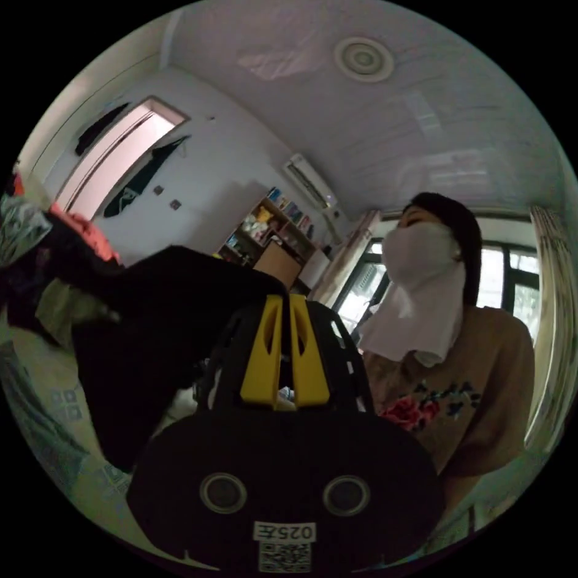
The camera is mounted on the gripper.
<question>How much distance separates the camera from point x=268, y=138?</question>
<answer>6.8 feet.</answer>
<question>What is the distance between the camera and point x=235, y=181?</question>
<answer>6.7 feet.</answer>
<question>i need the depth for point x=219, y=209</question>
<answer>6.7 feet.</answer>
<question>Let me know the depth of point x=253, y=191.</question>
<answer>7.2 feet.</answer>
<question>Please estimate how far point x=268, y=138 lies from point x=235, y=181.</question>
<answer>3.1 feet.</answer>
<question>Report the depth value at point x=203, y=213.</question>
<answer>6.4 feet.</answer>
